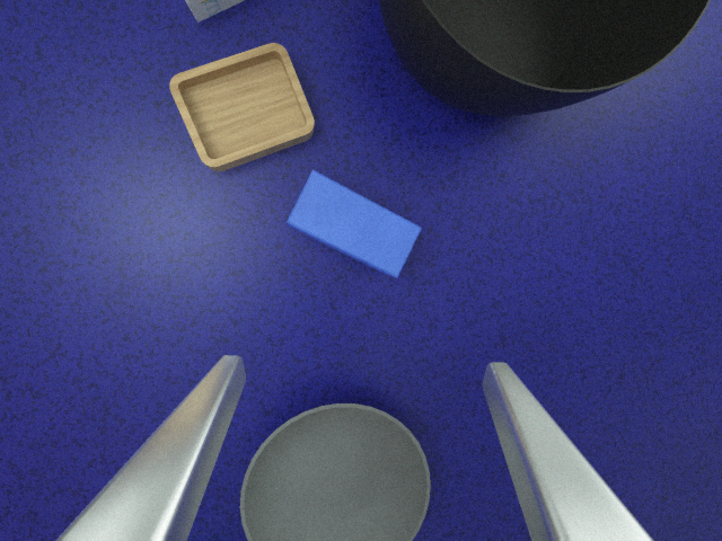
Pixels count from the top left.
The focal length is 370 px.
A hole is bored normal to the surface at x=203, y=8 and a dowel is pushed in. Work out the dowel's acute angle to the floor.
0°
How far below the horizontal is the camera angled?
80°
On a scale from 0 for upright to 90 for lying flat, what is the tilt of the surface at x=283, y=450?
56°
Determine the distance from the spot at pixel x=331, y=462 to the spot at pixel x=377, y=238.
198 millimetres
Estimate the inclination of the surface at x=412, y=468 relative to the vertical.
39°
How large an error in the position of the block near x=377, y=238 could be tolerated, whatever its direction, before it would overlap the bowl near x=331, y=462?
102 millimetres
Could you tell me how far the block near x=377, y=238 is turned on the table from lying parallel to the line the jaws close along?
25°
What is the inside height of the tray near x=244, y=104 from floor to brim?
12 millimetres
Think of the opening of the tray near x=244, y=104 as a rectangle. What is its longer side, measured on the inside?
78 millimetres
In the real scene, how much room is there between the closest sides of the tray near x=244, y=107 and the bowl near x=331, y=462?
194 millimetres
